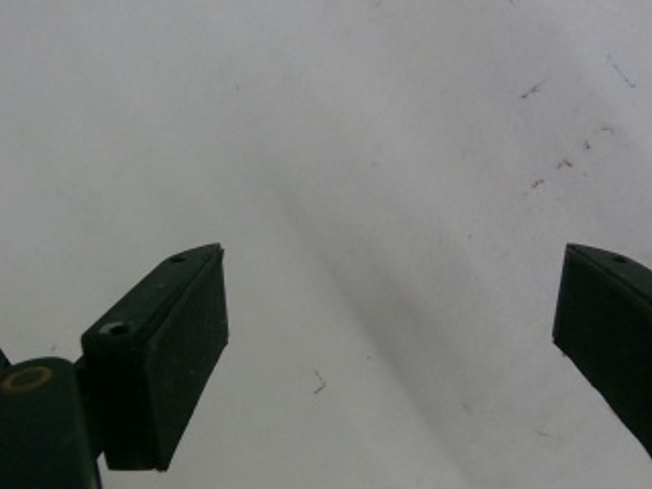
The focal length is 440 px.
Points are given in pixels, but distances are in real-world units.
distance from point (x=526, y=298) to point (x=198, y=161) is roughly 0.130 metres
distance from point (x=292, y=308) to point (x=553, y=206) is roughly 0.100 metres
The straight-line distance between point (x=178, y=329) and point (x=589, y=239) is 0.137 metres.
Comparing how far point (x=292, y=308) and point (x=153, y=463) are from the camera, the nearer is point (x=153, y=463).
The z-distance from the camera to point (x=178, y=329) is 0.077 metres.
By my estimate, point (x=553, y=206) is 0.149 metres from the camera.
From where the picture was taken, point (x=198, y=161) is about 0.171 metres away.
